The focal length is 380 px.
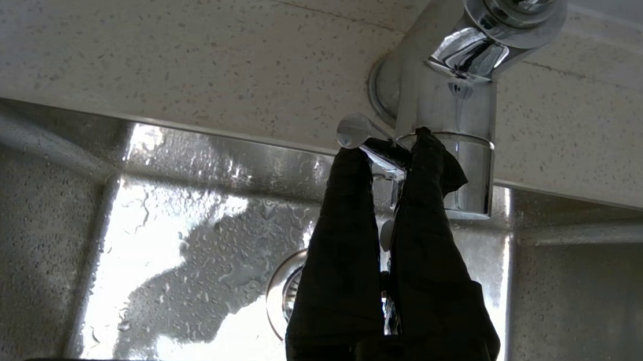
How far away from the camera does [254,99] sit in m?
0.223

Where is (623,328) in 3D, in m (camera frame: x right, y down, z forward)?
(0.253, 0.124, 0.308)

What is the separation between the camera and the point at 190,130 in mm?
222

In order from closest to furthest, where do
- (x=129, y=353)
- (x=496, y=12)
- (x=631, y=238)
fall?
(x=496, y=12) < (x=631, y=238) < (x=129, y=353)

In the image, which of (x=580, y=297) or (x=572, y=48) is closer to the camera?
(x=572, y=48)

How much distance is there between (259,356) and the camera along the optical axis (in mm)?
403

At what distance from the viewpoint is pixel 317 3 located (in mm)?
225

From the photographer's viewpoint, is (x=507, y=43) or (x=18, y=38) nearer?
(x=507, y=43)

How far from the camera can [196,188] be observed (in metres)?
0.405

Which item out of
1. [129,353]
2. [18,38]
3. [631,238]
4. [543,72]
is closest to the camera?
[18,38]

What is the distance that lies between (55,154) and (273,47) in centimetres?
19.7

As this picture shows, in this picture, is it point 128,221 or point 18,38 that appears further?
point 128,221

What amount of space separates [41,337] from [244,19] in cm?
31.7

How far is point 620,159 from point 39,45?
1.191 feet

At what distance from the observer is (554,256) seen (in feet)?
1.253

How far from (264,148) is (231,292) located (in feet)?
0.740

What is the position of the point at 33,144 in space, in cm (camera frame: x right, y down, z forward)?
(-19.8, -2.5, 27.3)

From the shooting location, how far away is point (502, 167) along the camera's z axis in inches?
9.48

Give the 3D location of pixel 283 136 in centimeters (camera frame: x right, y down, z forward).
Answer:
(-2.2, -2.5, 22.3)

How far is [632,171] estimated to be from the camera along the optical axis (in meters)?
0.252

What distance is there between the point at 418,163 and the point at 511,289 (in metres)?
0.397

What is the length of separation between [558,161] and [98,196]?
0.402m

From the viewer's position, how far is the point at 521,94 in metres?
0.246
